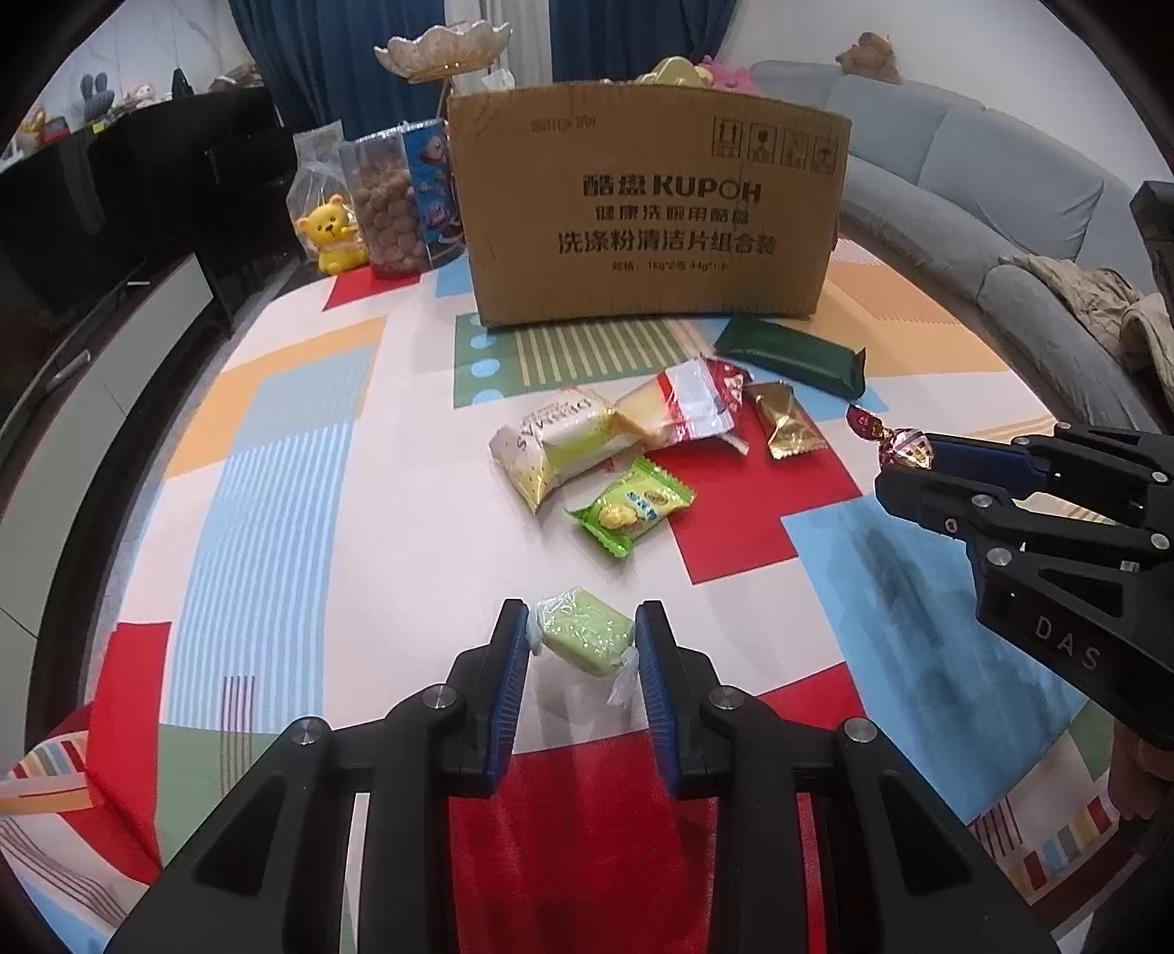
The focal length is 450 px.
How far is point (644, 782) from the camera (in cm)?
12.0
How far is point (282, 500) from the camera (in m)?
0.20
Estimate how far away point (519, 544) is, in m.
0.18
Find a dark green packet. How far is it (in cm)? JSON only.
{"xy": [800, 356], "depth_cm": 23.2}
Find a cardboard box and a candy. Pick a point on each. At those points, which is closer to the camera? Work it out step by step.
Cardboard box: pixel (601, 197), depth: about 20.5 cm
Candy: pixel (646, 494), depth: about 17.4 cm
Depths: 17.4 < 20.5
Closer: candy
